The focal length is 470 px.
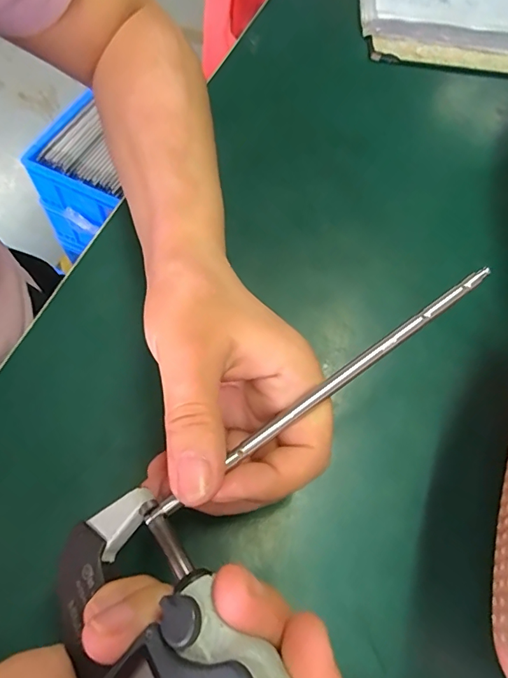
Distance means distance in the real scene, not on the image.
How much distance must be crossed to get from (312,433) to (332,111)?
295 mm

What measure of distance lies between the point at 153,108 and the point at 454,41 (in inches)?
10.81

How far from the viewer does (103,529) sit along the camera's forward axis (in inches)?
6.43

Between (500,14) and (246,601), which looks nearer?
(246,601)

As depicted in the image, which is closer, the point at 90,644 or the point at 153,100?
the point at 90,644

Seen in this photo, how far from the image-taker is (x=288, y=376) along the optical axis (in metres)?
0.176

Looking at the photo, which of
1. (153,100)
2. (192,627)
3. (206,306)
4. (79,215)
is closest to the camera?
(192,627)

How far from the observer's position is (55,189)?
87.1 centimetres

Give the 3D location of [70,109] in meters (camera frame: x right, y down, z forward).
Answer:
(-0.343, -0.429, 0.869)

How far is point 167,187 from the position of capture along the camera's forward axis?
216 millimetres

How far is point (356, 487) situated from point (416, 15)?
1.190 ft

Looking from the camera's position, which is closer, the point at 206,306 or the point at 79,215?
the point at 206,306

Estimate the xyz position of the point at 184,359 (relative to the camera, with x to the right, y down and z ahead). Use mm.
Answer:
(-24, 7, 163)

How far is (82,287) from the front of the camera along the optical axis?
0.257m

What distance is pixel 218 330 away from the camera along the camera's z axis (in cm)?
17.4

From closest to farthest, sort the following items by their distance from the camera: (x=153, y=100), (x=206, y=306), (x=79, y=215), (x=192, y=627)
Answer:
1. (x=192, y=627)
2. (x=206, y=306)
3. (x=153, y=100)
4. (x=79, y=215)

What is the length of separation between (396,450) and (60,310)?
0.192 m

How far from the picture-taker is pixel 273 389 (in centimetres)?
17.8

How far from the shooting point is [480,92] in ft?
1.207

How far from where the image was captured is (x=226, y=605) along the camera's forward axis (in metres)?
0.127

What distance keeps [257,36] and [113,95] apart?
0.165 metres

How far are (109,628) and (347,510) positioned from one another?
126mm

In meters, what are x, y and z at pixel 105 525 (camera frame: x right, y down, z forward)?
(-0.052, 0.065, 0.163)
